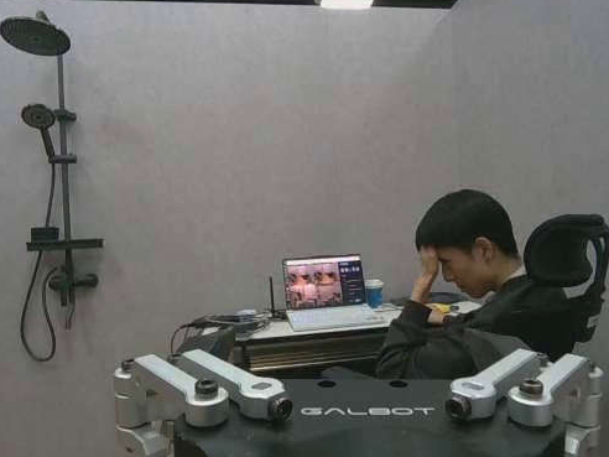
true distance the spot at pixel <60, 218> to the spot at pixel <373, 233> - 1.42 m
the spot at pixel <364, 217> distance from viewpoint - 2.34 m
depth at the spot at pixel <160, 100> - 2.23 m
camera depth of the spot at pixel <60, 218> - 2.17 m
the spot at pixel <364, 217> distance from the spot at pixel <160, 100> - 1.09 m
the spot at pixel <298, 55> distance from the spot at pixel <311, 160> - 0.51 m
